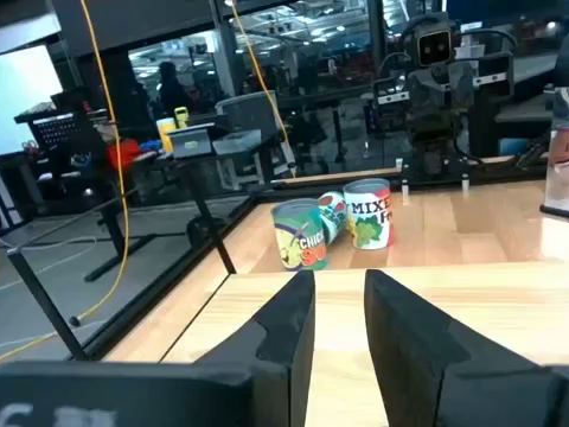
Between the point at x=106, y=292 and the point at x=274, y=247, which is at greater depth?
The point at x=106, y=292
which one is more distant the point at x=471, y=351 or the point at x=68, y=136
The point at x=68, y=136
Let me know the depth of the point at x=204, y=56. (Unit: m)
~3.54m
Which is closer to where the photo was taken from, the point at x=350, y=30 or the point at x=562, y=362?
The point at x=562, y=362
